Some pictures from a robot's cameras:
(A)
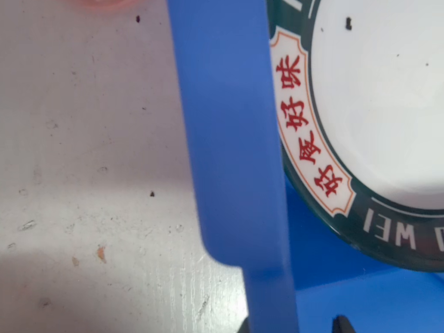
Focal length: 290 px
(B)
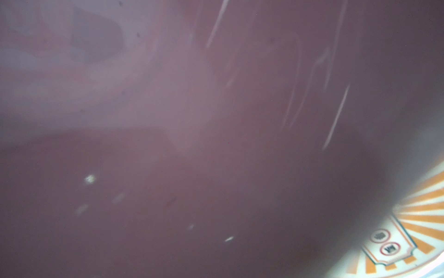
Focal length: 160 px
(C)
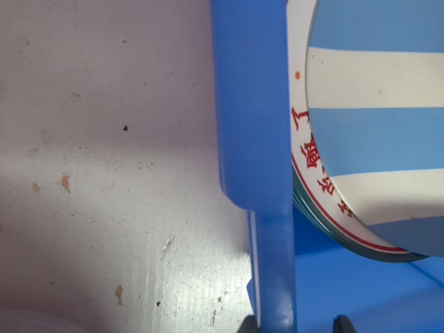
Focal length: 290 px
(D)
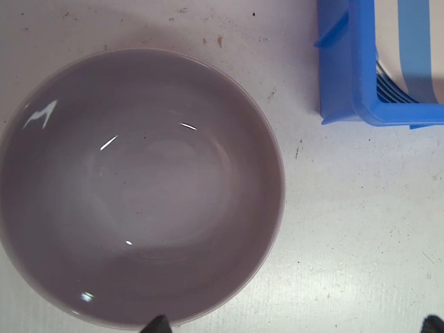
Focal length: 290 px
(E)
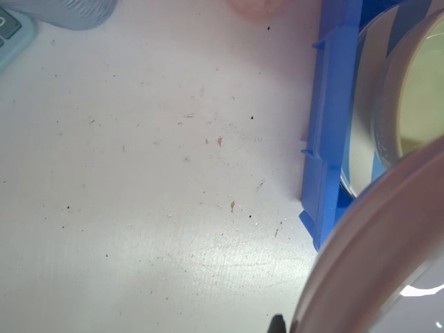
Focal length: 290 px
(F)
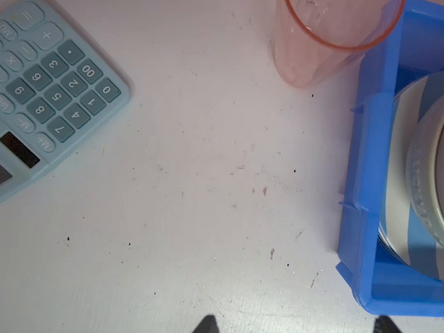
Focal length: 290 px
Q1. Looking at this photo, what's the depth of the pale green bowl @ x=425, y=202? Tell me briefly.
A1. Roughly 19.3 centimetres.

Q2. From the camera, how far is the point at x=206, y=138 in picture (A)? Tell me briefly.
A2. I'd estimate 6.5 centimetres.

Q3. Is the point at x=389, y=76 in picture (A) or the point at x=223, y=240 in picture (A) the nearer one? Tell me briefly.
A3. the point at x=223, y=240 in picture (A)

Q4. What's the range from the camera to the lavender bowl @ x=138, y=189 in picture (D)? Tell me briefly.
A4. 25.0 centimetres, roughly.

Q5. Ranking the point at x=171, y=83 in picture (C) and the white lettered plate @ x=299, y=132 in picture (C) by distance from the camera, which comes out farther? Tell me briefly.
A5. It's the point at x=171, y=83 in picture (C).

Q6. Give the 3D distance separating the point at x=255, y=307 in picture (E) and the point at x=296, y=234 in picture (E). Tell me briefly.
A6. I'd say 9.2 centimetres.

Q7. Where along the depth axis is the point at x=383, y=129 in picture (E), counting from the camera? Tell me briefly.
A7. Roughly 18.9 centimetres from the viewpoint.

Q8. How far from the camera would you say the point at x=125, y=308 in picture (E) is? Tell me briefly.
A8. 32.1 centimetres, roughly.

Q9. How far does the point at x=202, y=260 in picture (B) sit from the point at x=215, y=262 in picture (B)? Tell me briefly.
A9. That's roughly 3.2 centimetres.

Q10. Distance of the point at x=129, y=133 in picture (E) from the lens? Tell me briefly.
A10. It's roughly 29.0 centimetres from the lens.

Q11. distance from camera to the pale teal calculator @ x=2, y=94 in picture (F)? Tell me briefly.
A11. That's 30.3 centimetres.

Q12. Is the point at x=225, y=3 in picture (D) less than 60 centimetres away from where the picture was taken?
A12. Yep

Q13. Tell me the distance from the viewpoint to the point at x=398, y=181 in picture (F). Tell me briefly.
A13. Roughly 25.2 centimetres.

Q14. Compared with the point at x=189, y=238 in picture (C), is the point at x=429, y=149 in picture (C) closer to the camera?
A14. Yep

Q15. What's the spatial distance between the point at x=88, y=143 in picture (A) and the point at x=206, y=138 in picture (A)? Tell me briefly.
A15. Estimated: 11.4 centimetres.

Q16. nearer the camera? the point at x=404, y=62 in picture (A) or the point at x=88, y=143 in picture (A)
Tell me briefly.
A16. Closer: the point at x=404, y=62 in picture (A)

